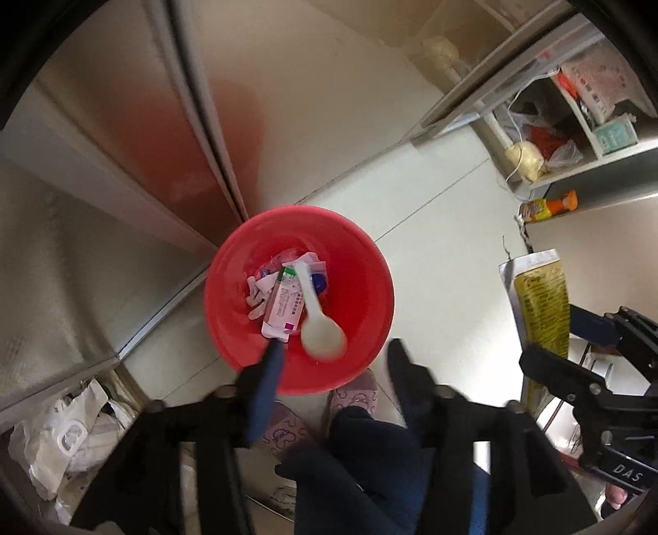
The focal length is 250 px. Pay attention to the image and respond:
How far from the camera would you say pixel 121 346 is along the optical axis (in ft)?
1.06

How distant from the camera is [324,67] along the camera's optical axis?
12.2cm

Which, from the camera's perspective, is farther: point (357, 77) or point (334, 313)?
point (334, 313)

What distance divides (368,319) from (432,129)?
0.49 meters

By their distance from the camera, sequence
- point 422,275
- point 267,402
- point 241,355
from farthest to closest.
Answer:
point 422,275 > point 241,355 > point 267,402

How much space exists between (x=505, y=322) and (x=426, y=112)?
616mm

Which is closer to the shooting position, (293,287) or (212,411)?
(212,411)

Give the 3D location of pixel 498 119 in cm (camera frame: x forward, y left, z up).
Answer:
(54.7, -52.1, 49.7)

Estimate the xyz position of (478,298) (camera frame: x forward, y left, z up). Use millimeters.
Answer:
(594, -392, -58)

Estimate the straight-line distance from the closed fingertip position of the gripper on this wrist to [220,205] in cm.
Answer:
17.8

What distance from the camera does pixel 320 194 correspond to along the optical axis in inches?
19.55

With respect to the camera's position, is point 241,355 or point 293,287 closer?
point 241,355

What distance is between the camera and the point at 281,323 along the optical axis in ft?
1.34

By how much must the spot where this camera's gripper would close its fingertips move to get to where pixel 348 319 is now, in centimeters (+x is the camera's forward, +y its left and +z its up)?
(24.4, -2.4, -3.0)

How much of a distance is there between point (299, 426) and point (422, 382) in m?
0.46

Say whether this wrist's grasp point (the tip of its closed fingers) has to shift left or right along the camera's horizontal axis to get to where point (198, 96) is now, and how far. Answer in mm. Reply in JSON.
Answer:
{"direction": "left", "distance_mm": 62}

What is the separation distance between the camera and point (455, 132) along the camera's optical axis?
619 millimetres

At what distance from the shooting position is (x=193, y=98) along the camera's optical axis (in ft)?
0.27

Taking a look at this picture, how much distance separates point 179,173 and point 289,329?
12.74 inches

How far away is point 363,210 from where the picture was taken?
0.52 metres

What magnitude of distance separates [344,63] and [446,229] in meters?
0.53

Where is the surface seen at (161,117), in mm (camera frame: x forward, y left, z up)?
(77, 78, 73)

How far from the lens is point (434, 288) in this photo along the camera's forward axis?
55.7 cm

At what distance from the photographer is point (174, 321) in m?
0.41

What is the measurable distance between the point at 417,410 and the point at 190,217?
0.717 feet

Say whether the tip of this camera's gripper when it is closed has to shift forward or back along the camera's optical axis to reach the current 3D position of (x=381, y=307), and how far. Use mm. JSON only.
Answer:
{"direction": "forward", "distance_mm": 162}

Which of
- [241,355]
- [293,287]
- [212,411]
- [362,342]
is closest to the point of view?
[212,411]
